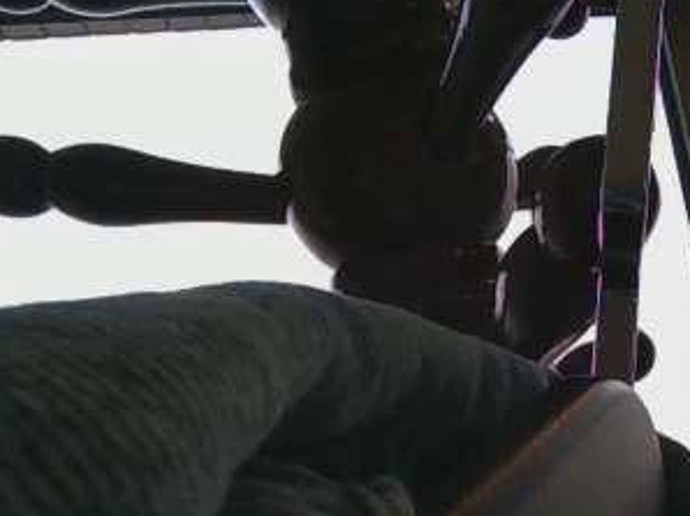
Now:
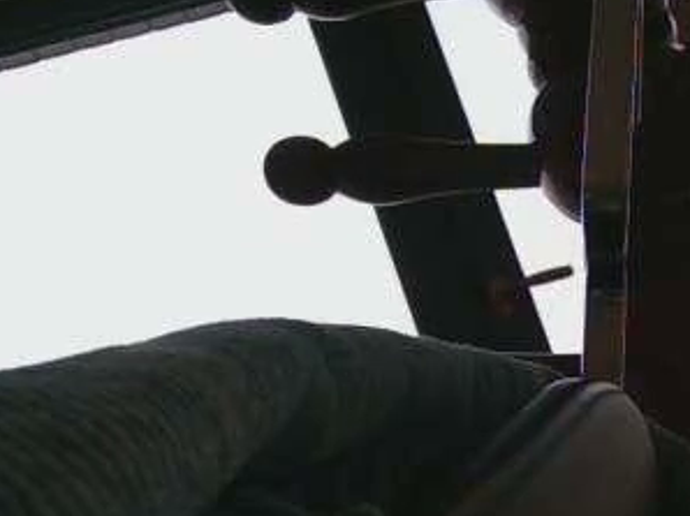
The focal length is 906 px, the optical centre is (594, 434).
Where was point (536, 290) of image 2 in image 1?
hidden
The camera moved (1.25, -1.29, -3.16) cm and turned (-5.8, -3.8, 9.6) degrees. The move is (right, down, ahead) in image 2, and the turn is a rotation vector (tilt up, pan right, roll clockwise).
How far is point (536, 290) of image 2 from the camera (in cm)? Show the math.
Match in image 1: hidden, so can't triangulate
Depth ≈ 144.2 cm
